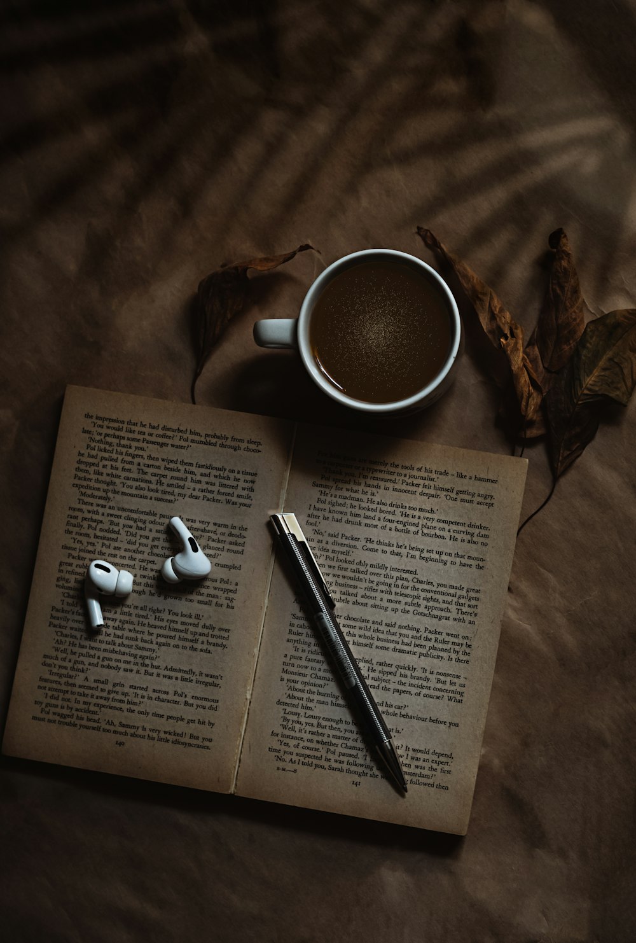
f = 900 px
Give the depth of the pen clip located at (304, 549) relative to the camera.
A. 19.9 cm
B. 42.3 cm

B

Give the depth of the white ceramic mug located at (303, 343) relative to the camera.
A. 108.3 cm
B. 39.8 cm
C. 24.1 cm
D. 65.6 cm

B

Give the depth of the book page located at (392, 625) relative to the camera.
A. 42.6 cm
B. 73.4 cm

A

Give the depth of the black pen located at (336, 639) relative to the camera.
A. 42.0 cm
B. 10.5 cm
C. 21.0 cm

A

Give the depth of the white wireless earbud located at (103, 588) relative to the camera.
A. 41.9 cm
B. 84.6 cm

A

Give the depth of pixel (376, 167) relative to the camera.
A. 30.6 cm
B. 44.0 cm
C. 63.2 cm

B

